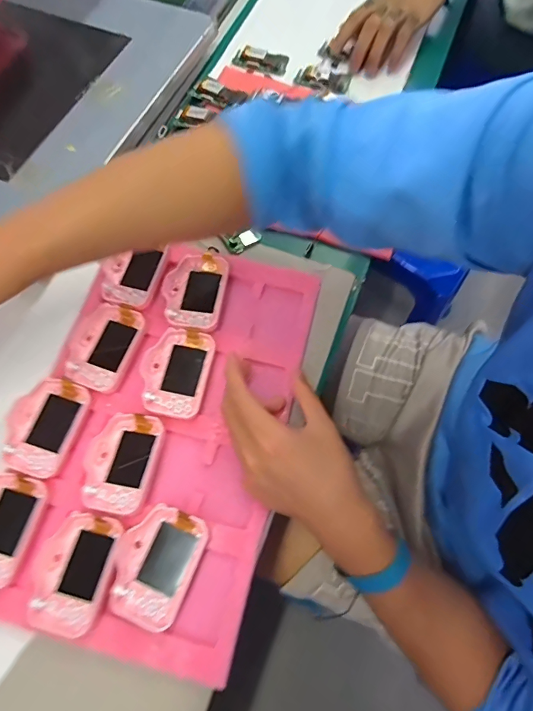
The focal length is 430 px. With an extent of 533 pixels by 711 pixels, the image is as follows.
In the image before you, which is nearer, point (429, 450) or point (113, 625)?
point (113, 625)

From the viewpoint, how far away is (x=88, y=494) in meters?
0.362

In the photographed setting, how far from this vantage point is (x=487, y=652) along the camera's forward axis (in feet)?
1.155

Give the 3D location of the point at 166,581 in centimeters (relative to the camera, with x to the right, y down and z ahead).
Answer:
(-8.0, 18.1, 34.8)

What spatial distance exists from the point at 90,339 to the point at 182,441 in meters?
0.136

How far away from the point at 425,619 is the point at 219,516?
0.626 ft

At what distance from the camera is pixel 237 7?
0.679 meters

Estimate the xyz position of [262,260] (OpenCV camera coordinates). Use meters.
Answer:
(-0.005, -0.104, 0.476)

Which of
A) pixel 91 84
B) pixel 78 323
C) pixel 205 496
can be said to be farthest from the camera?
pixel 91 84

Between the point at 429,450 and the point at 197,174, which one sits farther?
the point at 429,450

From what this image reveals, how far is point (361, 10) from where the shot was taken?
1.827 feet

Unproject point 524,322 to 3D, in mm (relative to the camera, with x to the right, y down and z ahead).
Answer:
(178, -23, 298)

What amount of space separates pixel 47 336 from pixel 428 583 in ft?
1.512

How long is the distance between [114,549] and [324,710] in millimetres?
1395

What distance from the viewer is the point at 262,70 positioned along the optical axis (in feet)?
1.905

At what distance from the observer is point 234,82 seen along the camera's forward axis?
569mm

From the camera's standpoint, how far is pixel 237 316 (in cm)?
44.0

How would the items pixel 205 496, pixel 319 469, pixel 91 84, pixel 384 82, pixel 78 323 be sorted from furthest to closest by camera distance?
1. pixel 384 82
2. pixel 91 84
3. pixel 78 323
4. pixel 205 496
5. pixel 319 469

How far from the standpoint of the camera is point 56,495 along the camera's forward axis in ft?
1.221

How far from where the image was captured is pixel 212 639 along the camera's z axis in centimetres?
33.6

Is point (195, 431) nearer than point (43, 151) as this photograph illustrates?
Yes

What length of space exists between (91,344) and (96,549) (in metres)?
0.184

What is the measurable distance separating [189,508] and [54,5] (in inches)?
25.99
